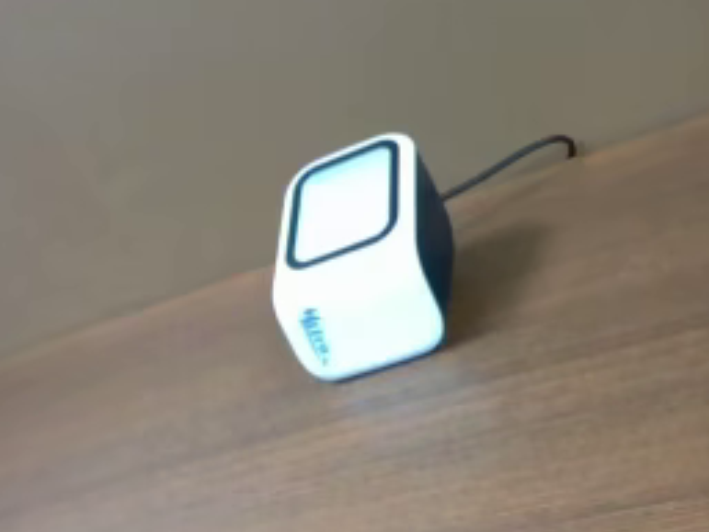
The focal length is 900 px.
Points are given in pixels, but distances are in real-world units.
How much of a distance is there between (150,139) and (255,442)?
283 millimetres

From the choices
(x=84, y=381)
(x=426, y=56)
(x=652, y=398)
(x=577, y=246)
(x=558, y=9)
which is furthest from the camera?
(x=84, y=381)

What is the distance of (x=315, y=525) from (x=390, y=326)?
0.117 m

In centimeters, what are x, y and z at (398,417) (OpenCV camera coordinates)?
(2.3, 7.6, 44.8)

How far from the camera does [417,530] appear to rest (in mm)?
371

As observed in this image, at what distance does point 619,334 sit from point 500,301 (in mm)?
91

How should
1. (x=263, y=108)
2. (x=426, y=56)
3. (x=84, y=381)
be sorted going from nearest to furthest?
(x=426, y=56) < (x=263, y=108) < (x=84, y=381)

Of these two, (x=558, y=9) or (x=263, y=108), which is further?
(x=263, y=108)

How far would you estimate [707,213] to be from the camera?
18.11 inches

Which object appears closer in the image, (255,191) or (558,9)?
(558,9)

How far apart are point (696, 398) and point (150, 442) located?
34.1 centimetres

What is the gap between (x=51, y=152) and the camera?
71.8 centimetres

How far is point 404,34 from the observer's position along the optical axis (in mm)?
591

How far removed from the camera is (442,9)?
0.574m

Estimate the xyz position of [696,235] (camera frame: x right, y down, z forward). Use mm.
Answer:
(179, -16, 447)

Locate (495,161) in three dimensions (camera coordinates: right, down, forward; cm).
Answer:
(10.0, -7.3, 62.3)

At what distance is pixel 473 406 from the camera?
425 millimetres

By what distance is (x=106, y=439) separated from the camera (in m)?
0.599

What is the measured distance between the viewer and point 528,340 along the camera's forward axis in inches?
17.58

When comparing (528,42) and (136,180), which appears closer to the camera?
(528,42)

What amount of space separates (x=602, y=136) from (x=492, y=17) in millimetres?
109

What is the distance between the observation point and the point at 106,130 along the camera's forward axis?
694mm

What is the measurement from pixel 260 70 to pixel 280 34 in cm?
3.1
